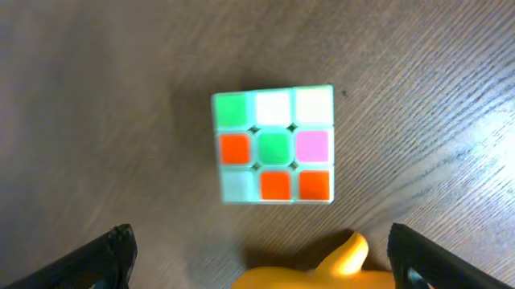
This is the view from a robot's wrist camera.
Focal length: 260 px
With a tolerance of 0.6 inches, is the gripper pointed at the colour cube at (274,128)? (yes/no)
No
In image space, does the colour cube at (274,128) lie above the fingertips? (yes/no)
Yes.
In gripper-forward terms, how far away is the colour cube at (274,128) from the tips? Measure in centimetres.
Looking down the gripper's axis, the fingertips are behind the colour cube at (274,128) by 4.3 centimetres.
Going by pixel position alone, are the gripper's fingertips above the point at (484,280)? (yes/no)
Yes.
